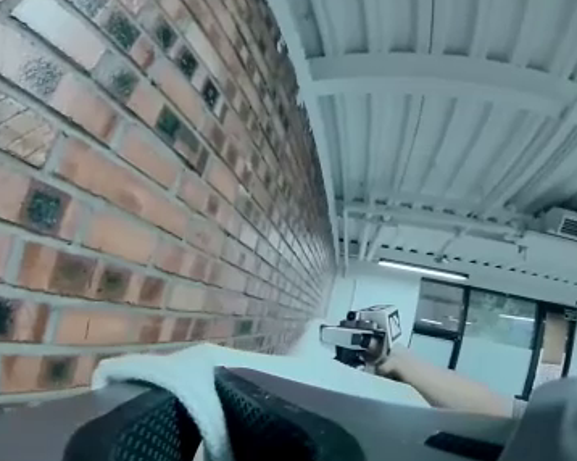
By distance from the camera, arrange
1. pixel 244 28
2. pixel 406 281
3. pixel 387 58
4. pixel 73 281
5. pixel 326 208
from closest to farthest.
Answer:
1. pixel 73 281
2. pixel 244 28
3. pixel 387 58
4. pixel 326 208
5. pixel 406 281

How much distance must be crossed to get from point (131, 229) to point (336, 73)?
1329 millimetres

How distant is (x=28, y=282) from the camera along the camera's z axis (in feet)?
0.460

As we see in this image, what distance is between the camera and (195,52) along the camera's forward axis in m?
0.347

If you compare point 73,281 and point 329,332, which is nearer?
point 73,281

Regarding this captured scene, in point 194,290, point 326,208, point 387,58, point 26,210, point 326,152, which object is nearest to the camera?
point 26,210

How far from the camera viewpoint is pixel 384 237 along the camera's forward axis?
374.1 cm

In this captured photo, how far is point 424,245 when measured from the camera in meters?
3.671

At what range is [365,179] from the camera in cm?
240.9

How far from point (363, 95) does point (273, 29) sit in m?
0.995

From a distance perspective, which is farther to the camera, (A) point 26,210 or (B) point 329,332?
(B) point 329,332

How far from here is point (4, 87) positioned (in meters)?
0.100

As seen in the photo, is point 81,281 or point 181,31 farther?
point 181,31

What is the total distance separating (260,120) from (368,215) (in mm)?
2093

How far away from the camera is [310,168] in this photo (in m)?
1.255

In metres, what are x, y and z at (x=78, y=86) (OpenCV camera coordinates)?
(-0.204, -0.163, 0.172)

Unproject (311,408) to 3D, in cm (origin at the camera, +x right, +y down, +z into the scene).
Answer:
(1.1, 5.8, 7.1)

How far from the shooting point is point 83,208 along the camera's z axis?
0.198m

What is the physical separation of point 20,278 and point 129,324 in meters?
0.171

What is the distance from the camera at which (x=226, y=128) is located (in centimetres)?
46.4

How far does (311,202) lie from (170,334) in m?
1.127

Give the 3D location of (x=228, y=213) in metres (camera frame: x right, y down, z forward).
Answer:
(-0.127, -0.038, 0.512)

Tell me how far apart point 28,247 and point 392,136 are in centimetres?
205.0
